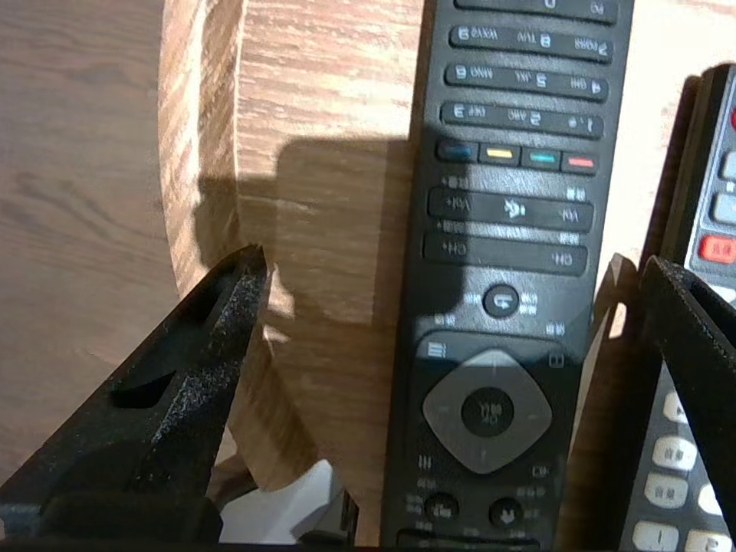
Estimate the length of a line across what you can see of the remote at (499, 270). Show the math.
Actual size ≈ 4.5 cm
Opposite edges: (405, 259), (594, 283)
Size in pixels = √((594 − 405)² + (283 − 259)²) = 191 px
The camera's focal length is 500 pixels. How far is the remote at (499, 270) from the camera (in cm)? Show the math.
Depth = focal length × actual size / size in pixels = 500 × 4.5 / 191 = 11.8 cm
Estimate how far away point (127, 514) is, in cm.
5.7
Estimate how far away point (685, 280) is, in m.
0.104
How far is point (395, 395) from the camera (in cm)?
12.3
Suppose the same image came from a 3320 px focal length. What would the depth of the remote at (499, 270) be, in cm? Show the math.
Depth = focal length × actual size / size in pixels = 3320 × 4.5 / 191 = 78.2 cm
